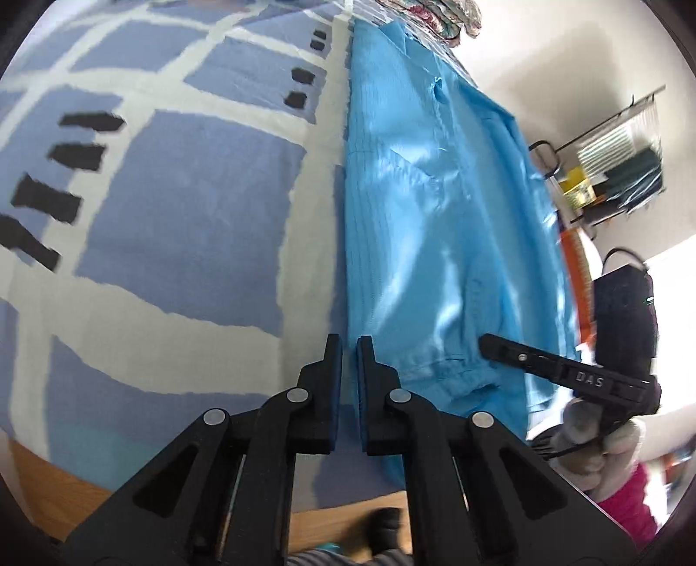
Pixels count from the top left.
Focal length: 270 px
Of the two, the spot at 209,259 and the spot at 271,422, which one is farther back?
The spot at 209,259.

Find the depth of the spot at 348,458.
Approximately 0.128 m.

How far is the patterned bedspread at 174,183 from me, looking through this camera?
Approximately 0.131 m.

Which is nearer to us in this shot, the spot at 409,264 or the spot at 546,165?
The spot at 409,264.

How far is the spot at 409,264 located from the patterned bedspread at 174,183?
Approximately 0.163 m.

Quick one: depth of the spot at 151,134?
Approximately 0.126 m.

